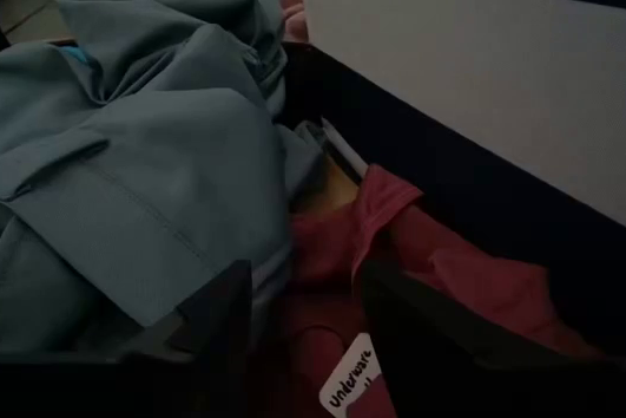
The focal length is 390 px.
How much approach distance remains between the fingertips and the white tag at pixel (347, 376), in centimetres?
Roughly 4.2 centimeters
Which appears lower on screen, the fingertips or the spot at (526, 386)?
The spot at (526, 386)
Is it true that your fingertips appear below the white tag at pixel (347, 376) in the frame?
No
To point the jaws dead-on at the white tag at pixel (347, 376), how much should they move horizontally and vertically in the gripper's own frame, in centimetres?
2.5 centimeters right, 7.8 centimeters down
